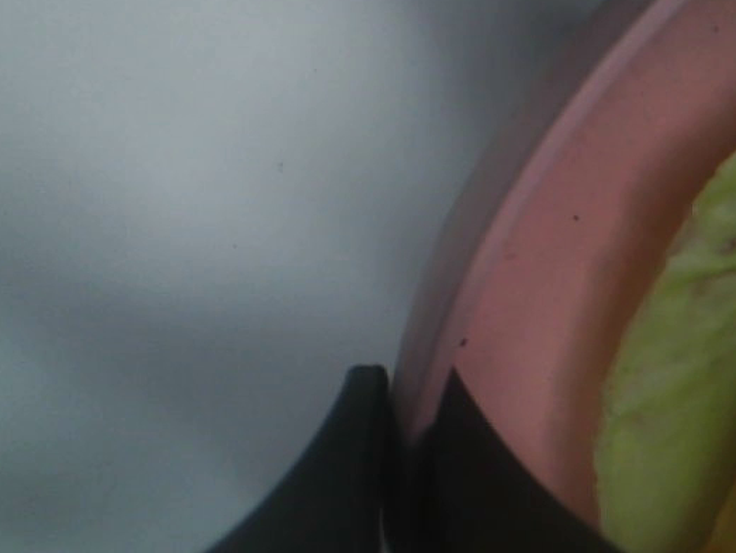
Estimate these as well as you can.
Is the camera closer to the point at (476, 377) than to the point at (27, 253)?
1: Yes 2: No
1
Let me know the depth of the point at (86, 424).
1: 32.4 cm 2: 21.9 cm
2
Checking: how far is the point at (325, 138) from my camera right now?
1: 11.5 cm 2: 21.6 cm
2
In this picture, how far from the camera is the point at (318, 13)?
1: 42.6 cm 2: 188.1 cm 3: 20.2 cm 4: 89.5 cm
3
